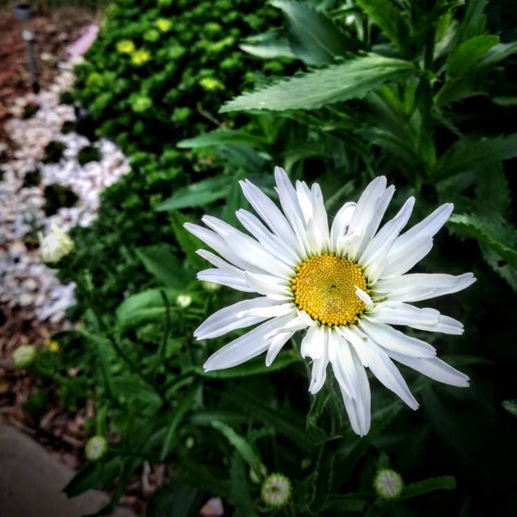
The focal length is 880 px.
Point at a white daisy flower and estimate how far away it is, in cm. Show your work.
Pixel: (329, 289)
Edges: (185, 227), (468, 380)
Apparent size = √((468 - 185)² + (380 - 227)²) = 322 px
Actual size ≈ 10.4 cm
Distance from the camera = focal length · actual size / apparent size = 880 · 10.4 / 322 = 28.4 cm
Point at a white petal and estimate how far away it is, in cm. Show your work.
Pixel: (422, 286)
Edges: (374, 289), (475, 280)
Apparent size = √((475 - 374)² + (289 - 280)²) = 101 px
Actual size ≈ 3.2 cm
Distance from the camera = focal length · actual size / apparent size = 880 · 3.2 / 101 = 27.9 cm
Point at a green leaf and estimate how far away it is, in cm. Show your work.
Pixel: (325, 85)
Edges: (220, 110), (412, 65)
Apparent size = √((412 - 220)² + (110 - 65)²) = 197 px
Actual size ≈ 7.4 cm
Distance from the camera = focal length · actual size / apparent size = 880 · 7.4 / 197 = 33.1 cm
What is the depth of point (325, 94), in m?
0.325
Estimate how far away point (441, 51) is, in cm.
37.8
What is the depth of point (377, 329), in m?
0.281
